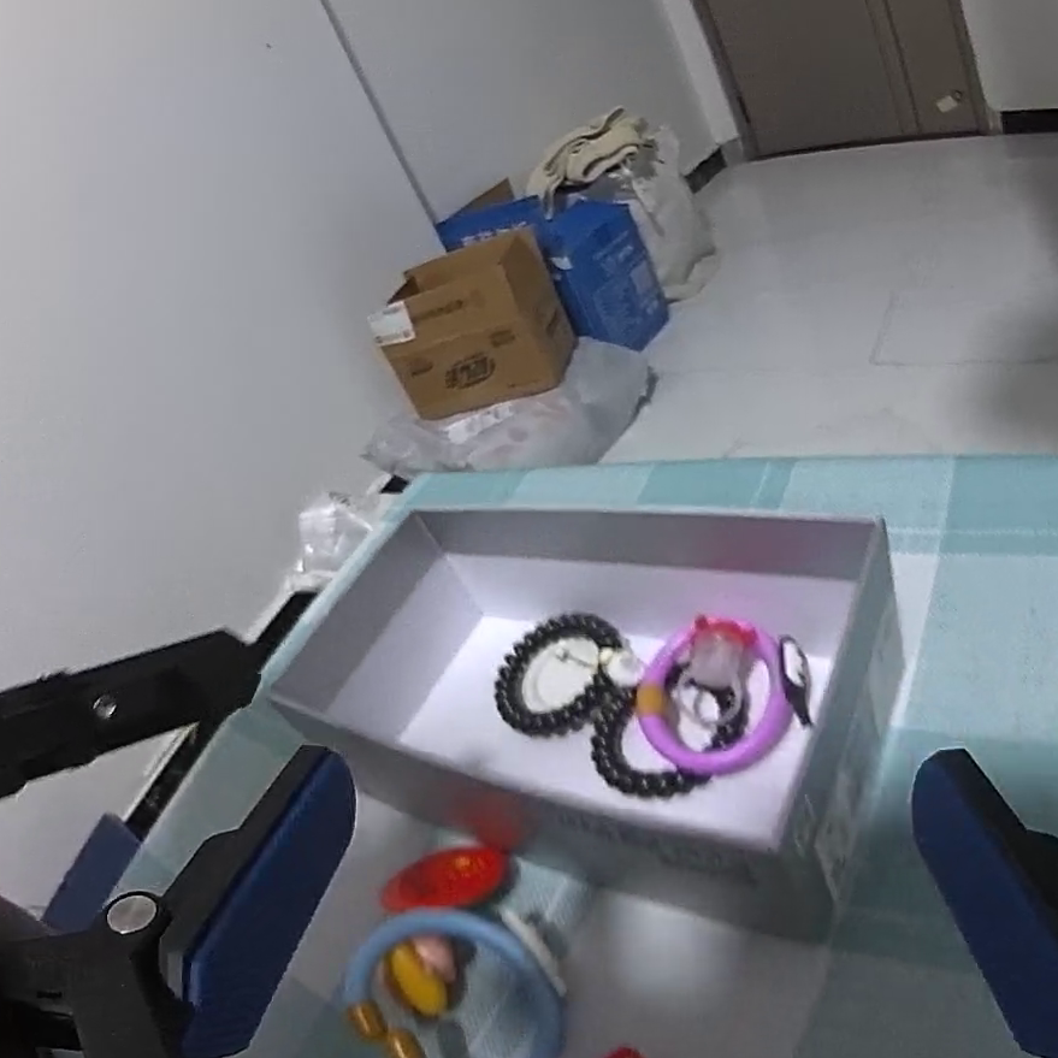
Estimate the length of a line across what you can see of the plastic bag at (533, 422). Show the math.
Actual span ≈ 42.7 cm
Opposite edges: (412, 474), (650, 374)
Apparent span = √((650 - 412)² + (474 - 374)²) = 258 px
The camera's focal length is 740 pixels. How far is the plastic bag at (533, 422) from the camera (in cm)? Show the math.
Distance from the camera = focal length × actual span / apparent span = 740 × 42.7 / 258 = 122.5 cm
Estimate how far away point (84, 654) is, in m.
0.792
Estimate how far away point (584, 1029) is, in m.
0.169
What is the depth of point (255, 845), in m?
0.079
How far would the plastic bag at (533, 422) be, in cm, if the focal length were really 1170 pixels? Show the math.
Distance from the camera = focal length × actual span / apparent span = 1170 × 42.7 / 258 = 193.6 cm
